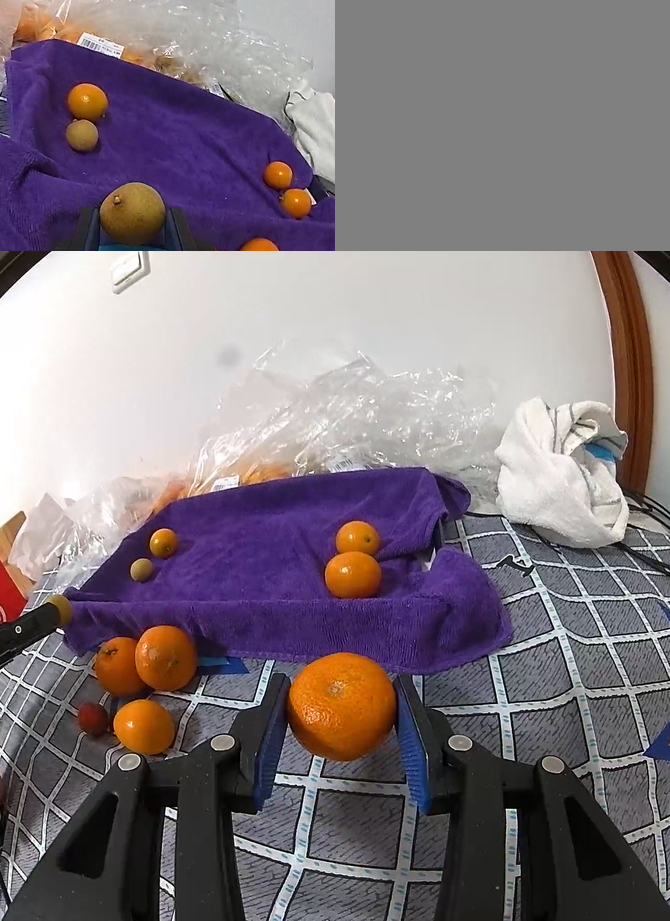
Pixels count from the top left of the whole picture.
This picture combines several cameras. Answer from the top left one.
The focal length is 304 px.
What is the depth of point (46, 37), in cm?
35.8
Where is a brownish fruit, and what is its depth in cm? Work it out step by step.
Pixel: (81, 134)
Endpoints: (65, 136), (98, 136)
Apparent size = 98 - 65 = 33 px
Real size: about 2.5 cm
Distance = focal length * real size / apparent size = 304 * 2.5 / 33 = 23.0 cm
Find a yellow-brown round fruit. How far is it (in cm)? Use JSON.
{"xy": [131, 213], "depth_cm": 11.7}
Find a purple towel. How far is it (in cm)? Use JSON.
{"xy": [176, 141], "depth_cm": 30.6}
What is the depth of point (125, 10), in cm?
40.1
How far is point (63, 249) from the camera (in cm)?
9.1
